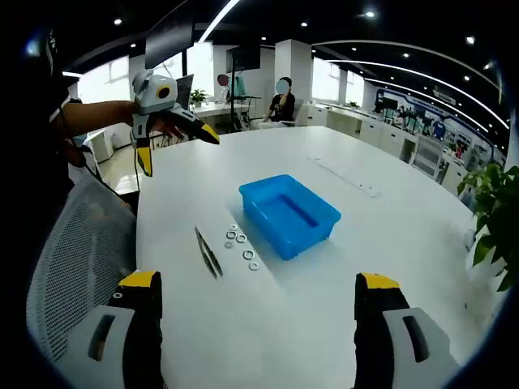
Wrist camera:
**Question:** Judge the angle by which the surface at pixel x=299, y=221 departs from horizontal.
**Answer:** about 2°

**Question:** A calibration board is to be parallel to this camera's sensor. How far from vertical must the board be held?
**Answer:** about 35°

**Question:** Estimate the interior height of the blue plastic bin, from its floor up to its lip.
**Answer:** about 5.1cm

